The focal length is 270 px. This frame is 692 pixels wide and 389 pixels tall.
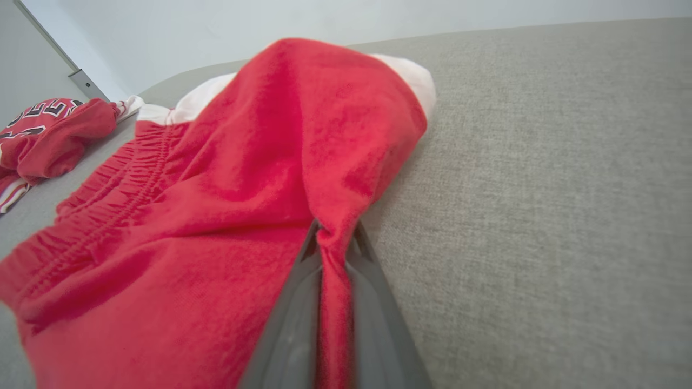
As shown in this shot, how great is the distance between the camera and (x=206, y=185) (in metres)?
0.124

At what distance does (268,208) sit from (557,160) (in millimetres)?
114

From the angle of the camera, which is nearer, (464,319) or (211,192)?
(464,319)

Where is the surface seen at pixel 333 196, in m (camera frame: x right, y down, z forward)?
(-0.005, -0.006, 0.093)

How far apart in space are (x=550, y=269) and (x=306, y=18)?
55.6 centimetres

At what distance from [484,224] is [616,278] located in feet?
0.120

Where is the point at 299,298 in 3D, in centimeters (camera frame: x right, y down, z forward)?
(-1.3, 2.2, 7.0)

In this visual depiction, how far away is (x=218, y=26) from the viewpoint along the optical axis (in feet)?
1.811

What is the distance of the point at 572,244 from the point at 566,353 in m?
0.032

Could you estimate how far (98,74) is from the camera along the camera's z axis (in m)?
0.807

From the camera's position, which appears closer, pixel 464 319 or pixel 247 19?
pixel 464 319

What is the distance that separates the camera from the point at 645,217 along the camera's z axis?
76 millimetres

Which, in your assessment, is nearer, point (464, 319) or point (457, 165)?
point (464, 319)

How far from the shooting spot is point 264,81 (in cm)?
11.1

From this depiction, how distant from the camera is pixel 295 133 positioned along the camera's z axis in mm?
117

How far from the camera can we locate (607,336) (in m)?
0.063

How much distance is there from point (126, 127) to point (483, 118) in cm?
34.6

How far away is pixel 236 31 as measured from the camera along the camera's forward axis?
1.788 ft

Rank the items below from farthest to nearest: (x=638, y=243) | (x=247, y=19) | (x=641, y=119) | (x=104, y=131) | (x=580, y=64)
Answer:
(x=247, y=19), (x=104, y=131), (x=580, y=64), (x=641, y=119), (x=638, y=243)

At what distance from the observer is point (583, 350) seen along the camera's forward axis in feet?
0.205

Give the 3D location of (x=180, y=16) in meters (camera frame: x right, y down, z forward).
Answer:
(-0.371, -0.439, 0.570)

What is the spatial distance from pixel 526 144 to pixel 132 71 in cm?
105.2

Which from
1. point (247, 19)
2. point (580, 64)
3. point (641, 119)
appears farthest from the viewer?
point (247, 19)
